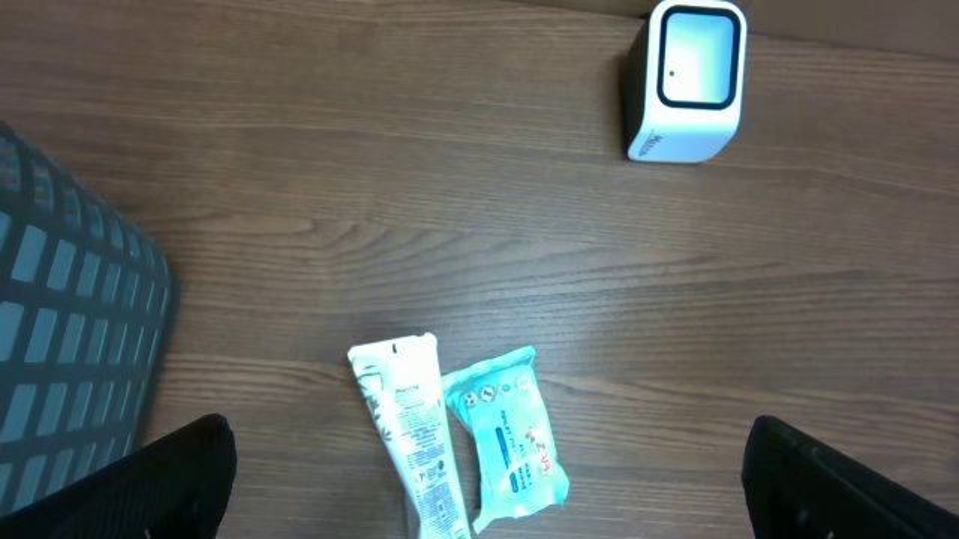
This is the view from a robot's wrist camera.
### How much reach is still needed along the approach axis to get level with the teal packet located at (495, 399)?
23.2 centimeters

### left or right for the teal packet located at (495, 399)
Right

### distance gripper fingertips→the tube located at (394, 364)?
29.9 centimeters

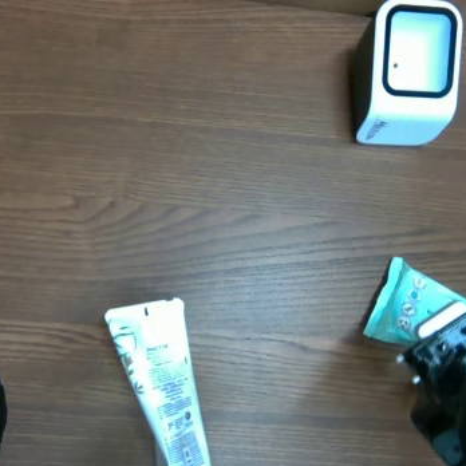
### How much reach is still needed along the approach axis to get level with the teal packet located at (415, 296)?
28.2 centimeters

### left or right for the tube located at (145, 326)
Left

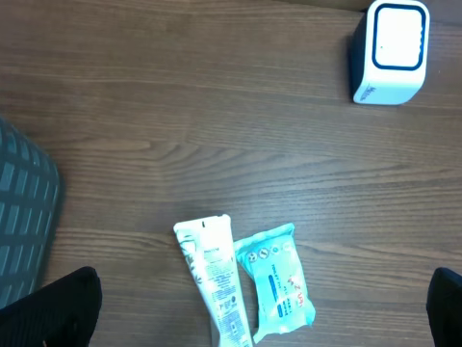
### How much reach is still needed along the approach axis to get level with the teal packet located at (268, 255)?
23.4 centimeters

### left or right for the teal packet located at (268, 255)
Right

